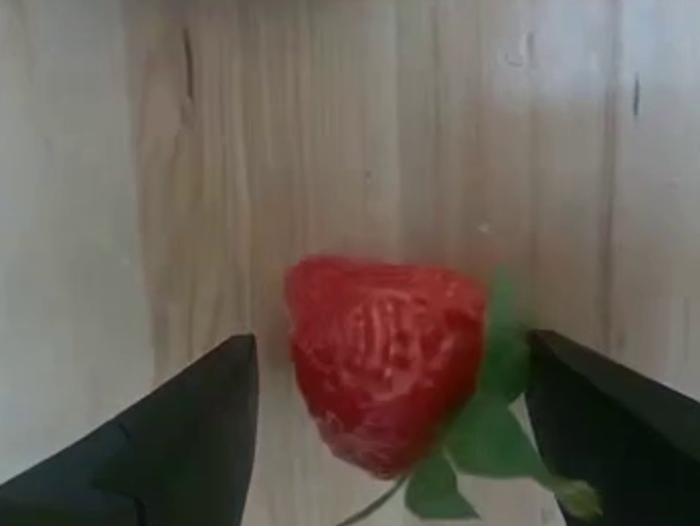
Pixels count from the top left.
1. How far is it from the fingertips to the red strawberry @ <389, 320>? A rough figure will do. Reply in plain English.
roughly 2 centimetres
